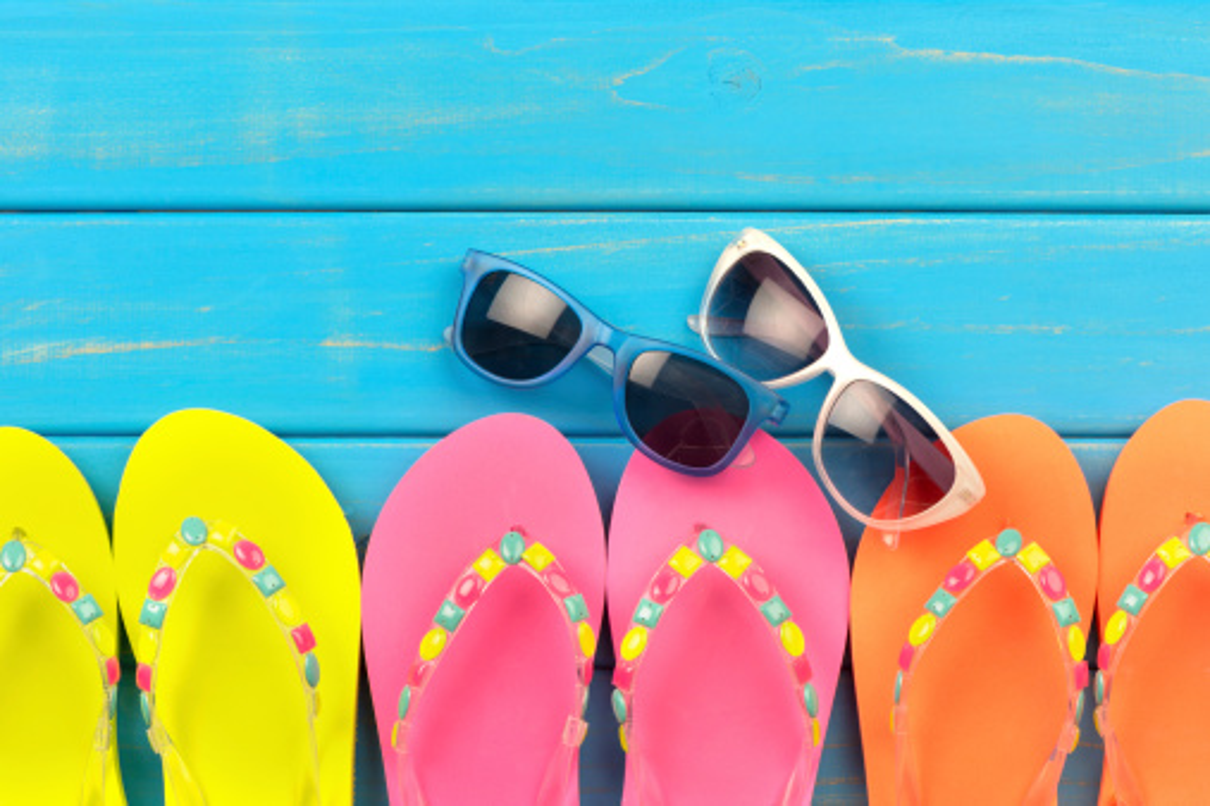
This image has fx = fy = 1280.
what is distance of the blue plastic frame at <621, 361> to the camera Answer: About 51.3 centimetres
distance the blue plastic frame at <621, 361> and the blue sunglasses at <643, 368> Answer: About 0.9 centimetres
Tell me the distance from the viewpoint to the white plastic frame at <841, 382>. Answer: About 51.1 centimetres
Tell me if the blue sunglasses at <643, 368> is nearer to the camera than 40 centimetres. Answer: Nope
